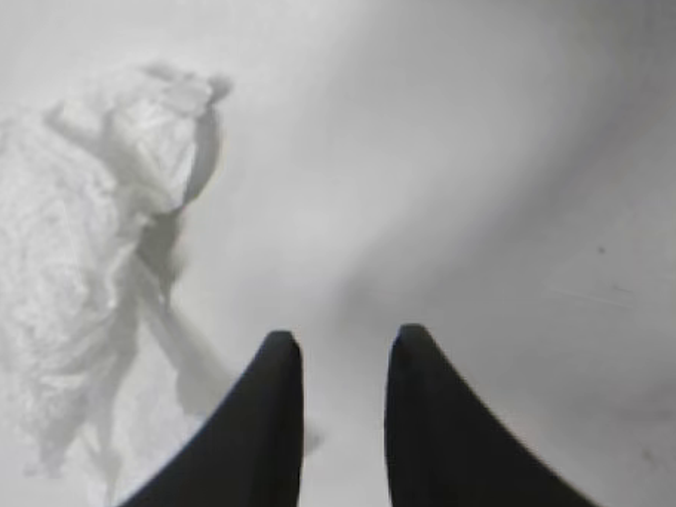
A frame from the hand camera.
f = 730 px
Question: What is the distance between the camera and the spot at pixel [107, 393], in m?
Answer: 0.174 m

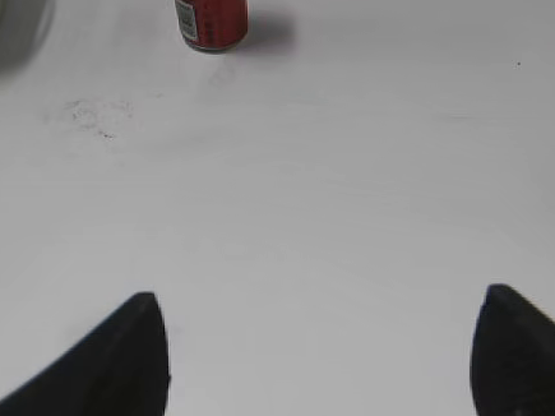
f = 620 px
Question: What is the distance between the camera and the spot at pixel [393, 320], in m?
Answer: 0.357 m

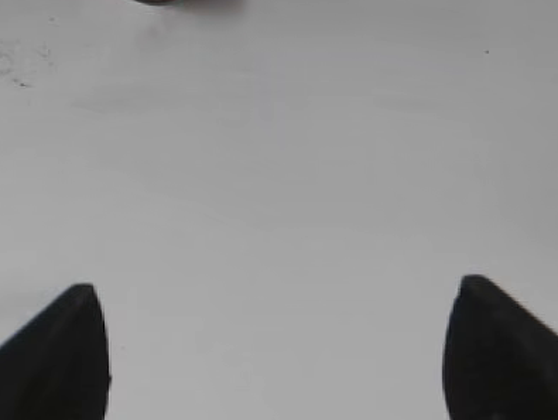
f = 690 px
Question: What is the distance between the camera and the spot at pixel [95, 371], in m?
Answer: 0.112 m

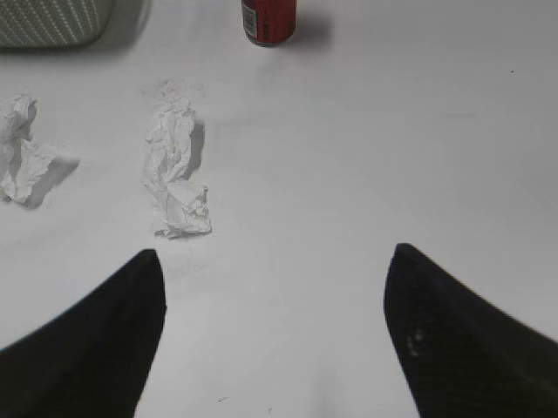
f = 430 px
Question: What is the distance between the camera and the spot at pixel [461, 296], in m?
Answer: 0.091 m

